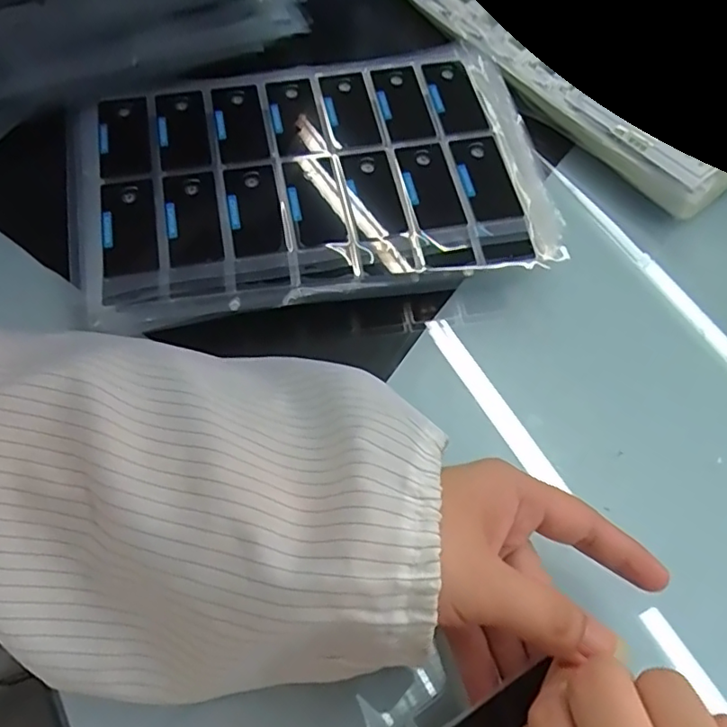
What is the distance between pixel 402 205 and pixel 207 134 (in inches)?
4.67

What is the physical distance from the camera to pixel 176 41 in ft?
1.122

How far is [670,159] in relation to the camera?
33.4 centimetres

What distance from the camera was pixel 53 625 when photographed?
0.678 feet

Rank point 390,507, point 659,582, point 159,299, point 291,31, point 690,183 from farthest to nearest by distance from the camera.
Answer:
point 291,31
point 690,183
point 159,299
point 659,582
point 390,507

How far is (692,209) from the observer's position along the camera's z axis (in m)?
0.343

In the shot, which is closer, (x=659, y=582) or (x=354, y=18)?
(x=659, y=582)

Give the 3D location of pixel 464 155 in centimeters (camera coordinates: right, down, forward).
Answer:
(5.8, -12.0, 33.3)

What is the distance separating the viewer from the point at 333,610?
0.592 ft

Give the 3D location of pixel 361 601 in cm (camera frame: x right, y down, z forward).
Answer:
(-0.1, 7.4, 18.0)

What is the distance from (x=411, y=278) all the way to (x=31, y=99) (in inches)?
10.35

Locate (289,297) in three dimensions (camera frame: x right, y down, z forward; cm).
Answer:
(-3.9, -3.4, 30.1)

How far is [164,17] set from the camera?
1.059ft

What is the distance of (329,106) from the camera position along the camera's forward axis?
1.128ft

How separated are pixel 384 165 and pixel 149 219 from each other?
0.132 metres

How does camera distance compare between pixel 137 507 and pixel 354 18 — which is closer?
pixel 137 507

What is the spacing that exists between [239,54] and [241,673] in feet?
1.180

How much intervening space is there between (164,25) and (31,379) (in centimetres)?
22.9

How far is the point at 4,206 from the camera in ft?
1.208

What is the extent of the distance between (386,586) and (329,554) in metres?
0.020

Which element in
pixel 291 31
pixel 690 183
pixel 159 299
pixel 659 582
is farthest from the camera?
pixel 291 31

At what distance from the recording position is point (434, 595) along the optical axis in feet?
0.592
